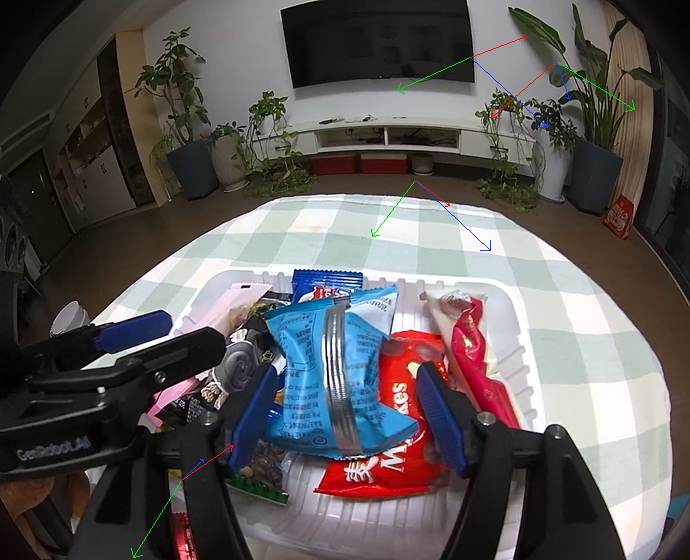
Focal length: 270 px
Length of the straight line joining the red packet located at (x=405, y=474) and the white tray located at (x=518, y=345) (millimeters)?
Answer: 116 mm.
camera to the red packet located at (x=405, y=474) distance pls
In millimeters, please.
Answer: 104 mm.
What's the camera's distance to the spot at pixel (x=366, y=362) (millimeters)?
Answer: 111 mm.
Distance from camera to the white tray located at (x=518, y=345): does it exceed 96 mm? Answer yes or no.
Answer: Yes.
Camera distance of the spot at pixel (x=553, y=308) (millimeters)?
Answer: 197 mm.
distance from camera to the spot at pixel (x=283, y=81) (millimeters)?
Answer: 1542 mm.
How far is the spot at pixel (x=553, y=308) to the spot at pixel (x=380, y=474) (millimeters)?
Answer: 219 mm.
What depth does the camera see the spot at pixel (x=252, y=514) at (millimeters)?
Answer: 112 mm.
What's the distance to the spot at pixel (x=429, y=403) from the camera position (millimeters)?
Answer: 95 mm.
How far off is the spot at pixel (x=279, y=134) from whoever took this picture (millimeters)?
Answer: 1684 mm.
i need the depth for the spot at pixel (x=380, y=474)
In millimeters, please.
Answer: 105 mm.
